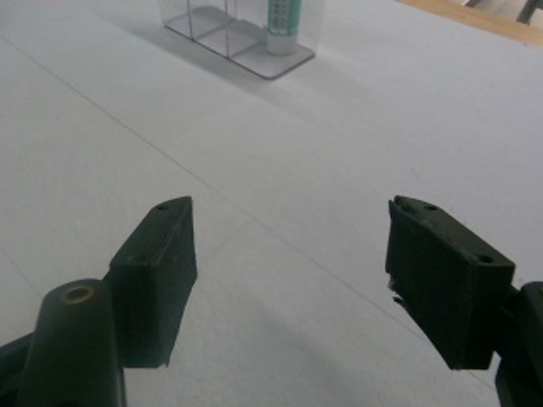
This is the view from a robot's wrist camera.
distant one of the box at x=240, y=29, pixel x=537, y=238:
The box at x=240, y=29.
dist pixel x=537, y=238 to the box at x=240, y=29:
8.5 inches.
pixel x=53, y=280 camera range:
6.1 inches.
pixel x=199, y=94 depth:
9.8 inches.
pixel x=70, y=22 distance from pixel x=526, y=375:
14.7 inches.
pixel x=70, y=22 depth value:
12.1 inches.
